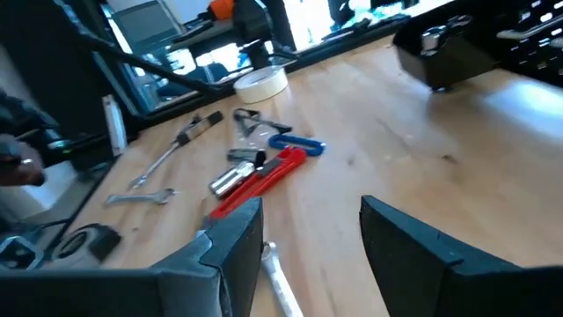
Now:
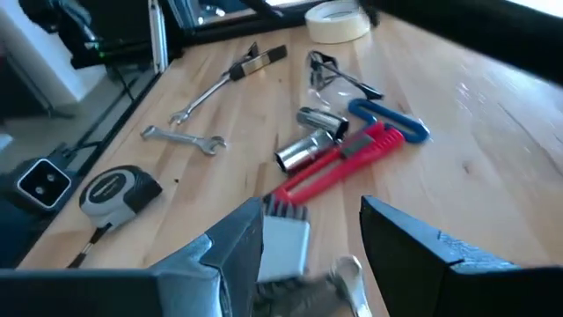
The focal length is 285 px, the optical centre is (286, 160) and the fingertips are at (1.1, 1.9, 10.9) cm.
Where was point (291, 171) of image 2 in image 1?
[223, 196]
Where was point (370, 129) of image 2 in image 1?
[282, 152]
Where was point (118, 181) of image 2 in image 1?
[82, 238]
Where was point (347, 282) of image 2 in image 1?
[264, 258]
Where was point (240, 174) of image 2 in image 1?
[186, 211]
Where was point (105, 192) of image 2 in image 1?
[70, 248]
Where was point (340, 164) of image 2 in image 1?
[260, 182]
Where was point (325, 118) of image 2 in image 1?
[248, 153]
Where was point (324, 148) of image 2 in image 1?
[247, 174]
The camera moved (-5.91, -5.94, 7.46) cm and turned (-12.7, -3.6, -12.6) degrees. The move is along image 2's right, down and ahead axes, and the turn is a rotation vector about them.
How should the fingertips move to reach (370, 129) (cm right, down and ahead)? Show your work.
In image 1: (282, 152)
Lens distortion: small
With the camera's turn undone = (282, 152) rotated by (12.7, 3.6, 12.6) degrees = (309, 89)
Shift in x = 309 - 370 = -61 px
Pixels from centre = 309 - 286 = 23 px
Depth = (focal length × move right - pixels from centre × move ahead) / shift = (285 × (-5.91) - 23 × 7.46) / (-61) = (-1684.35 - 171.58) / (-61) = -1855.93 / (-61) = 30.4 cm
Right of the camera = (x - centre x) × depth / focal length = (370 - 286) × 30.4 / 285 = 9.0 cm
Down from the camera = (y - centre y) × depth / focal length = (129 - 160) × 30.4 / 285 = -3.3 cm
From the fingertips = (right, down, depth) - fingertips = (9.0, -3.3, 30.4) - (1.1, 1.9, 10.9) = (7.9, -5.2, 19.5) cm
Between the fingers? no
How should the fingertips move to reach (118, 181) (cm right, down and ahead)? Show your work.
In image 1: (82, 238)
Lens distortion: small
With the camera's turn undone = (82, 238) rotated by (12.7, 3.6, 12.6) degrees = (107, 130)
Shift in y = 130 - 181 = -51 px
Pixels from centre = 130 - 160 = -30 px
Depth = (focal length × move down - pixels from centre × move ahead) / shift = (285 × (-5.94) - (-30) × 7.46) / (-51) = (-1692.9 - (-223.8)) / (-51) = -1469.1 / (-51) = 28.8 cm
Right of the camera ≈ -17.2 cm
Down from the camera ≈ 2.1 cm
From the fingertips = (right, down, depth) - fingertips = (-17.2, 2.1, 28.8) - (1.1, 1.9, 10.9) = (-18.3, 0.2, 17.9) cm
Between the fingers? no
